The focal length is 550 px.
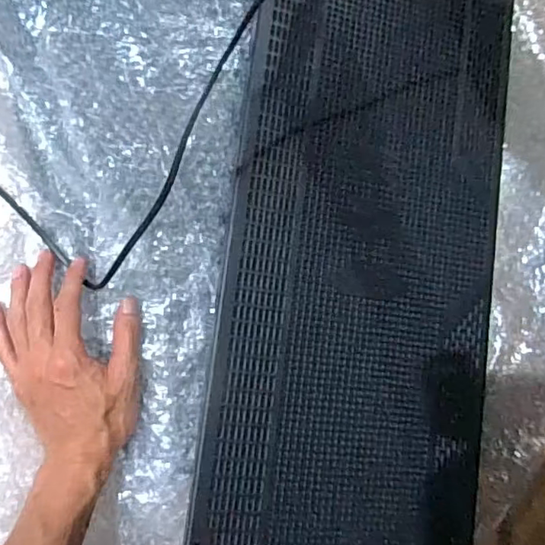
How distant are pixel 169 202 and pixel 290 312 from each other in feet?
0.42

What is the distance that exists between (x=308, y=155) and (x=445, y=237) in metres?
0.14

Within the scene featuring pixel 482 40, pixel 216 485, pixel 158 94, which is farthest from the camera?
pixel 482 40

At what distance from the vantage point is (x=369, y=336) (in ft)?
1.47

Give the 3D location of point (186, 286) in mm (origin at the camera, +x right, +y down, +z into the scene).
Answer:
(-69, 11, 439)

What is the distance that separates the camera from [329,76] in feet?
1.49

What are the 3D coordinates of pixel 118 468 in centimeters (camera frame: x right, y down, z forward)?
(-11.9, 15.2, 42.5)

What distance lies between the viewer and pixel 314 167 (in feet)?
1.46

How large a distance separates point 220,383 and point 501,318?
0.846ft

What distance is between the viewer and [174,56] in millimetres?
448

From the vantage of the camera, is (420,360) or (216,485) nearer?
(216,485)

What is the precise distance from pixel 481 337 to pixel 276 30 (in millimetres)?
305

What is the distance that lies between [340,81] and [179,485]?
348 millimetres

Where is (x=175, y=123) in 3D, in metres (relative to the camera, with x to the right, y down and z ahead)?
(-0.078, -0.119, 0.442)

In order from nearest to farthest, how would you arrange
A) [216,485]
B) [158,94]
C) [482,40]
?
[216,485] < [158,94] < [482,40]

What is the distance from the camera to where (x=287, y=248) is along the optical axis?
0.43 meters

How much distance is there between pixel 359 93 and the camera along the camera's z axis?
0.46m

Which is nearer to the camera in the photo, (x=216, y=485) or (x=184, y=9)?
(x=216, y=485)

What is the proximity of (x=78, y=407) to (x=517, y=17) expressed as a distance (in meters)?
0.53

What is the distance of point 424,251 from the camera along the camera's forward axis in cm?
46.0

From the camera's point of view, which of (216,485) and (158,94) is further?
(158,94)

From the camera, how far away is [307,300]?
17.07 inches

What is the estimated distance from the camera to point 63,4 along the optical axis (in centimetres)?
43.5
